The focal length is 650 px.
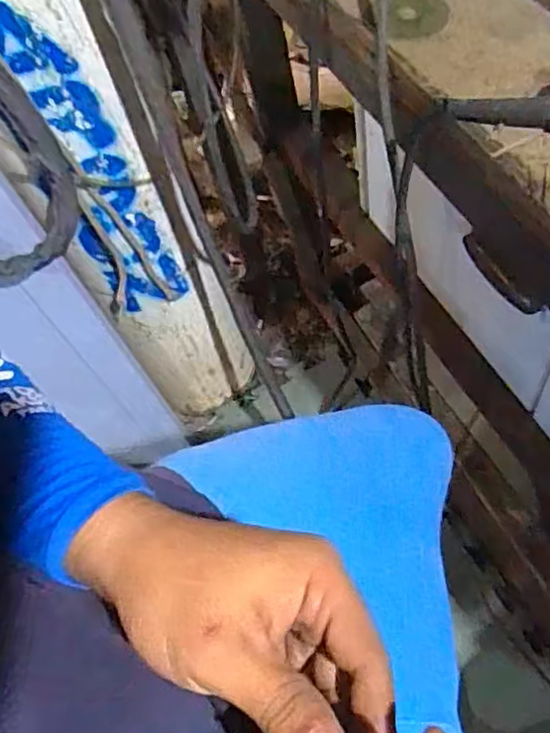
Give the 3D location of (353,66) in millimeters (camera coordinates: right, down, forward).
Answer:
(76, -280, 594)

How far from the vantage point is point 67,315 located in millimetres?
904

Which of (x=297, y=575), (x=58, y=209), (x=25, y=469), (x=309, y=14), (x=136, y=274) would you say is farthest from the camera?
(x=136, y=274)

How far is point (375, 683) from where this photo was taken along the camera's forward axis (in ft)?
0.848

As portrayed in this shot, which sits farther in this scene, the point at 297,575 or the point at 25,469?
the point at 25,469

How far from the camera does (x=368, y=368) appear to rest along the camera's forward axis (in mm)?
1255

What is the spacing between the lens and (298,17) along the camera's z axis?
2.097ft

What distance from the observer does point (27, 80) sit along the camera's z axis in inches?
27.53

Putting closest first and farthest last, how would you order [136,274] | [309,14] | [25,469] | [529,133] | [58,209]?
1. [25,469]
2. [529,133]
3. [309,14]
4. [58,209]
5. [136,274]

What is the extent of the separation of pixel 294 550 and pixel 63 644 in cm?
10.5

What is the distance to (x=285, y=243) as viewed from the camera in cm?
146.8

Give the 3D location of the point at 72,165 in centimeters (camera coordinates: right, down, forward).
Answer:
(-22.2, -23.0, 78.2)

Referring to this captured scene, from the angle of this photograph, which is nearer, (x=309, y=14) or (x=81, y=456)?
(x=81, y=456)

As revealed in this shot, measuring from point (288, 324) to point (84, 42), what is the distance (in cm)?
74.7

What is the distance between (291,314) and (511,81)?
905mm

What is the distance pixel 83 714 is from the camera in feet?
0.904

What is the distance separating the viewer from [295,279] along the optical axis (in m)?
1.442

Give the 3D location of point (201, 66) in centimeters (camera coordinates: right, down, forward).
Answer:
(-9.9, -44.2, 97.4)

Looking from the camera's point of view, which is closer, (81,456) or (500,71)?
(81,456)

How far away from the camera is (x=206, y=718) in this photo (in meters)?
0.332

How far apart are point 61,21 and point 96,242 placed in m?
0.288

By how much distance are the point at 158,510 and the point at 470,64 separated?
0.426 metres

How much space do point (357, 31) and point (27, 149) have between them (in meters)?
0.369
